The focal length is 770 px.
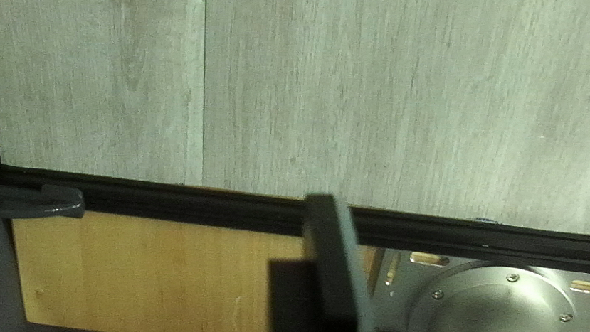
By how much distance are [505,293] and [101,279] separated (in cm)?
31.8

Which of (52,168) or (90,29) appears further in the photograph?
(52,168)

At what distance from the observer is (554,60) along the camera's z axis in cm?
50.3

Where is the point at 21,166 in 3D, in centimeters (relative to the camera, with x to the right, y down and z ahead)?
(-20.8, 0.1, 57.5)

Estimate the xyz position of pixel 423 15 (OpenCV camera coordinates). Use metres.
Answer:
(0.080, -0.094, 0.497)

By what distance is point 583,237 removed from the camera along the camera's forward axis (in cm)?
56.1

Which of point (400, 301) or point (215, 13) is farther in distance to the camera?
point (400, 301)

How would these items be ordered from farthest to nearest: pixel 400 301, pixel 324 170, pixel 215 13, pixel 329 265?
pixel 400 301 → pixel 324 170 → pixel 215 13 → pixel 329 265

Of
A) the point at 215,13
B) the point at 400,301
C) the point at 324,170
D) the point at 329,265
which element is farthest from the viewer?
the point at 400,301

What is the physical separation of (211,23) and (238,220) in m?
0.146

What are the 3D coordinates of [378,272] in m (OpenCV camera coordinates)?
(0.064, 0.082, 0.589)

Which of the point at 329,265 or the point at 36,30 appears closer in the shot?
the point at 329,265

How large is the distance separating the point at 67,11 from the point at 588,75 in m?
0.340

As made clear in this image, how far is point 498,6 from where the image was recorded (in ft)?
1.607

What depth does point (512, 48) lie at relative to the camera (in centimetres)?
50.1

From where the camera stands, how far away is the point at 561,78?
1.665ft

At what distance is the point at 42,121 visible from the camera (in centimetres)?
55.6

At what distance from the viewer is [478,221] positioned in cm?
56.3

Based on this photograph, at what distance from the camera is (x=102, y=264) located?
61.6cm

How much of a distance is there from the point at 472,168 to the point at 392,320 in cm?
14.4

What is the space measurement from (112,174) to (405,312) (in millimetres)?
251

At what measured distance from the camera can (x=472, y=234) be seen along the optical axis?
1.855 ft

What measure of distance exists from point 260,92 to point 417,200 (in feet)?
0.453
